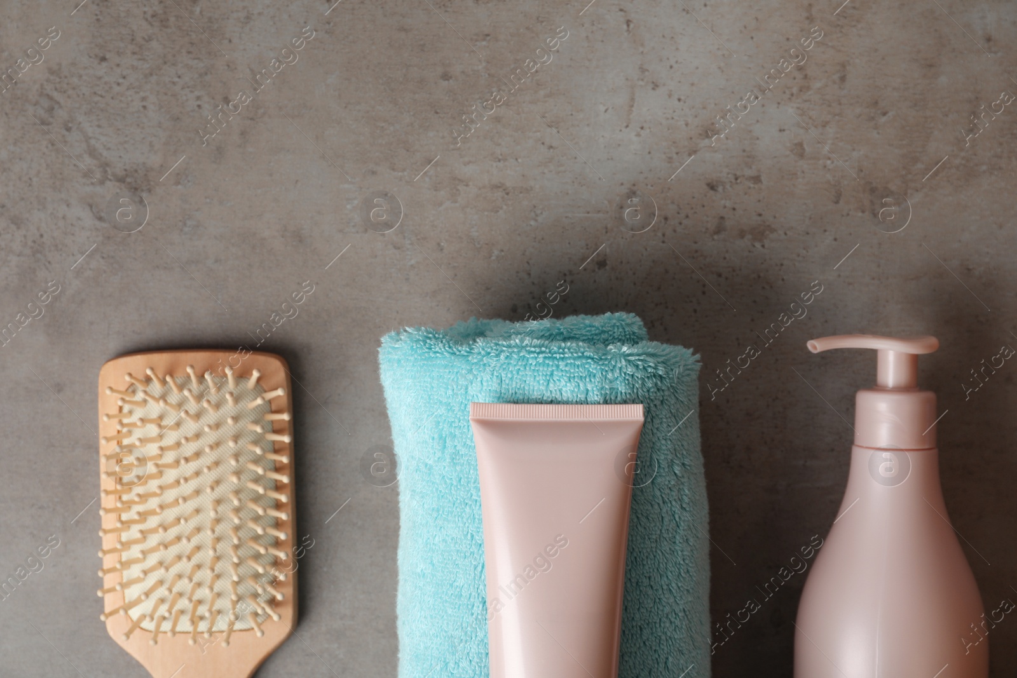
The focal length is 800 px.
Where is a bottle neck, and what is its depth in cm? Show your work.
Position in the image: (895, 419)
Edges: (854, 417), (935, 421)
Size in the image = sqrt((935 - 854)^2 + (421 - 417)^2) = 81 px
Actual size ≈ 3.1 cm
Depth = focal length * actual size / size in the image = 800 * 3.1 / 81 = 30.6 cm
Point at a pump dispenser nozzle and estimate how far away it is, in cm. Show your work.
Position in the image: (891, 393)
Edges: (869, 335), (913, 448)
Size in the image = sqrt((913 - 869)^2 + (448 - 335)^2) = 121 px
Actual size ≈ 4.7 cm
Depth = focal length * actual size / size in the image = 800 * 4.7 / 121 = 31.1 cm
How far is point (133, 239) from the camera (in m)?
0.362
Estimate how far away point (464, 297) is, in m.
0.359
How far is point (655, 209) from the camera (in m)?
0.355
